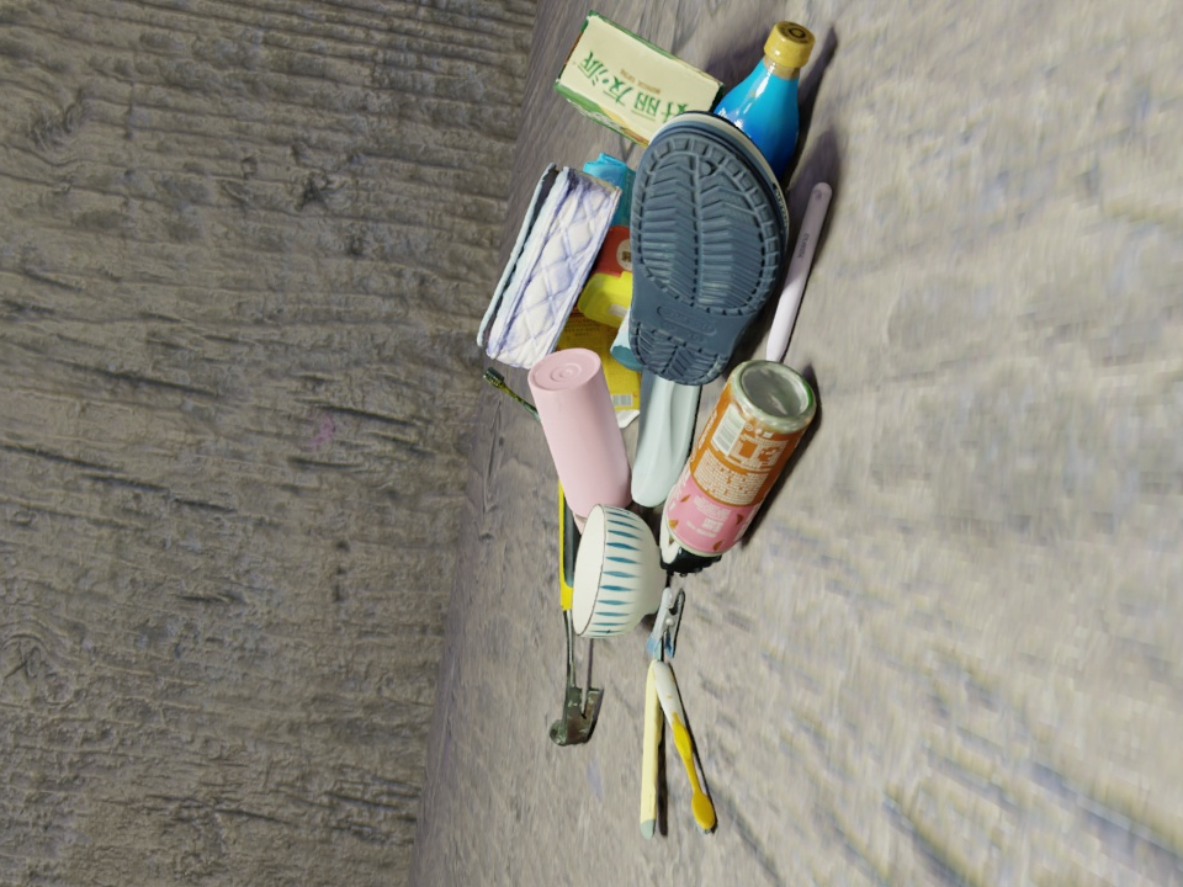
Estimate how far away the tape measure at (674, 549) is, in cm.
86.7
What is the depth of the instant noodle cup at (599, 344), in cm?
117.7
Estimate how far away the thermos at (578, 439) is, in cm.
102.9
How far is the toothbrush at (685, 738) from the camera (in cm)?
84.4
